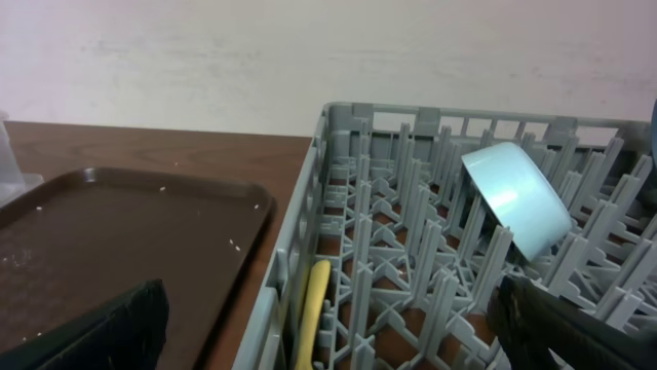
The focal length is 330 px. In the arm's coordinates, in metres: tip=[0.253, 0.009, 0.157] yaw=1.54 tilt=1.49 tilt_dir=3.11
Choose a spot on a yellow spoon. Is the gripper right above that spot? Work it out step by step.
Yellow spoon: pixel (312, 307)
Spot straight below the gripper: below the image
Error right in the image ≈ -0.010 m
Error up in the image ≈ 0.115 m
Image right, in the arm's axes = (cos(yaw), sin(yaw)) = (cos(1.54), sin(1.54)) = (0.031, 1.000)
Image up, in the arm's axes = (-sin(yaw), cos(yaw)) = (-1.000, 0.031)
Move = error right * image right + error up * image up = -0.010 * (0.031, 1.000) + 0.115 * (-1.000, 0.031) = (-0.115, -0.006) m
New position = tip + move = (0.253, 0.009) + (-0.115, -0.006) = (0.138, 0.003) m
Length of the move = sqrt((-0.115)^2 + (-0.006)^2) = 0.115 m
Lined up (within 0.02 m)? 0.115 >= 0.02, so no
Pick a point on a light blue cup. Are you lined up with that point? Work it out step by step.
Light blue cup: pixel (513, 195)
Spot straight below the gripper: below the image
Error right in the image ≈ 0.159 m
Error up in the image ≈ 0.175 m
Image right, in the arm's axes = (cos(yaw), sin(yaw)) = (cos(1.54), sin(1.54)) = (0.031, 1.000)
Image up, in the arm's axes = (-sin(yaw), cos(yaw)) = (-1.000, 0.031)
Move = error right * image right + error up * image up = 0.159 * (0.031, 1.000) + 0.175 * (-1.000, 0.031) = (-0.170, 0.164) m
New position = tip + move = (0.253, 0.009) + (-0.170, 0.164) = (0.083, 0.173) m
Length of the move = sqrt((-0.170)^2 + 0.164^2) = 0.236 m
Lined up (within 0.02 m)? 0.236 >= 0.02, so no
